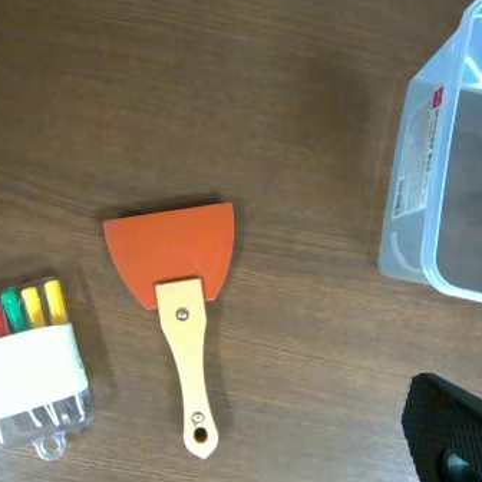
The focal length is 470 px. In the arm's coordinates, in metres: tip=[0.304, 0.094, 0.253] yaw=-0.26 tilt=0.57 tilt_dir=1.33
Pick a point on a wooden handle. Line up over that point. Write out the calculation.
Wooden handle: at (181, 304)
Spot straight below the gripper: (190, 319)
Error right in the image ~ -0.007 m
Error up in the image ~ 0.011 m
Image right, in the arm's axes = (cos(yaw), sin(yaw)) = (cos(-0.26), sin(-0.26)) = (0.966, -0.257)
Image up, in the arm's axes = (-sin(yaw), cos(yaw)) = (0.257, 0.966)
Move = error right * image right + error up * image up = -0.007 * (0.966, -0.257) + 0.011 * (0.257, 0.966) = (-0.004, 0.012) m
Goal = tip + move = (0.304, 0.094) + (-0.004, 0.012) = (0.300, 0.106) m
Distance to move = sqrt((-0.004)**2 + 0.012**2) = 0.013 m
Lined up before the move (within 0.02 m)? 0.013 < 0.02, so yes
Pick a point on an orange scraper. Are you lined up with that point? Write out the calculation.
Orange scraper: at (172, 247)
Spot straight below the gripper: (190, 319)
Error right in the image ~ -0.014 m
Error up in the image ~ 0.053 m
Image right, in the arm's axes = (cos(yaw), sin(yaw)) = (cos(-0.26), sin(-0.26)) = (0.966, -0.257)
Image up, in the arm's axes = (-sin(yaw), cos(yaw)) = (0.257, 0.966)
Move = error right * image right + error up * image up = -0.014 * (0.966, -0.257) + 0.053 * (0.257, 0.966) = (0.000, 0.055) m
Goal = tip + move = (0.304, 0.094) + (0.000, 0.055) = (0.304, 0.149) m
Distance to move = sqrt(0.000**2 + 0.055**2) = 0.055 m
Lined up (within 0.02 m)? 0.055 >= 0.02, so no
